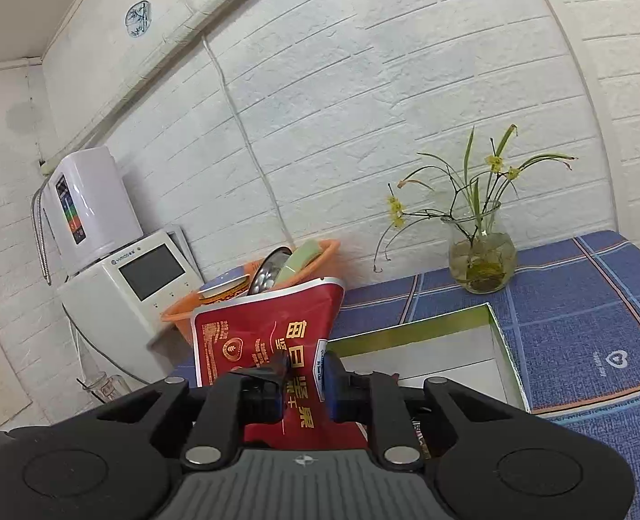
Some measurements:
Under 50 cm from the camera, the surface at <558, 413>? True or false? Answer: True
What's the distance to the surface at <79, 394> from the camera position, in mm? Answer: 864 mm
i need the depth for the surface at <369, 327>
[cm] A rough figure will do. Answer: 52 cm
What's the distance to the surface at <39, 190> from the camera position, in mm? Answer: 687 mm
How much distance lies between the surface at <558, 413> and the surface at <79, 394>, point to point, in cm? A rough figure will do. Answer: 125 cm
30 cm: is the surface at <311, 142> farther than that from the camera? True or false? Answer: True
